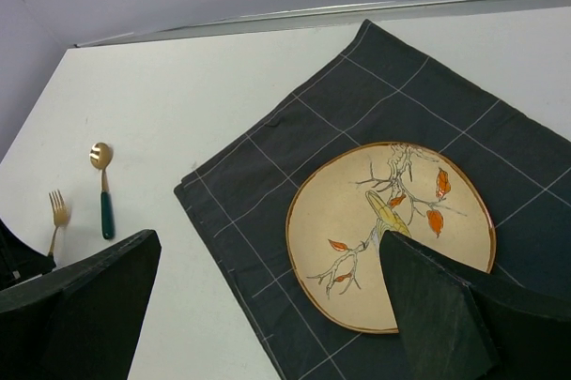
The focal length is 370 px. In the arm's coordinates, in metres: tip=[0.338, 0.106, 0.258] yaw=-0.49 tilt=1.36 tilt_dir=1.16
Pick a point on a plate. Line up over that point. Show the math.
Plate: at (400, 187)
Where the gripper would land: (362, 321)
Gap right in the image ≈ 0.055 m
Gap up in the image ≈ 0.136 m
Image right, in the arm's axes = (cos(yaw), sin(yaw)) = (cos(-0.49), sin(-0.49)) = (0.882, -0.471)
Image up, in the arm's axes = (-sin(yaw), cos(yaw)) = (0.471, 0.882)
Move = gap right × image right + gap up × image up = 0.055 × (0.882, -0.471) + 0.136 × (0.471, 0.882) = (0.113, 0.094) m
Target = tip + move = (0.338, 0.106) + (0.113, 0.094) = (0.451, 0.200) m
Distance to move = √(0.113² + 0.094²) = 0.147 m
Already lined up (within 0.02 m)? 0.147 ≥ 0.02, so no
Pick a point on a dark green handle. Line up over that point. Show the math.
Dark green handle: at (108, 233)
Where the gripper would land: (362, 321)
Gap right in the image ≈ -0.348 m
Gap up in the image ≈ 0.138 m
Image right, in the arm's axes = (cos(yaw), sin(yaw)) = (cos(-0.49), sin(-0.49)) = (0.882, -0.471)
Image up, in the arm's axes = (-sin(yaw), cos(yaw)) = (0.471, 0.882)
Move = gap right × image right + gap up × image up = -0.348 × (0.882, -0.471) + 0.138 × (0.471, 0.882) = (-0.242, 0.286) m
Target = tip + move = (0.338, 0.106) + (-0.242, 0.286) = (0.096, 0.392) m
Distance to move = √((-0.242)² + 0.286²) = 0.375 m
Already lined up (within 0.02 m)? 0.375 ≥ 0.02, so no
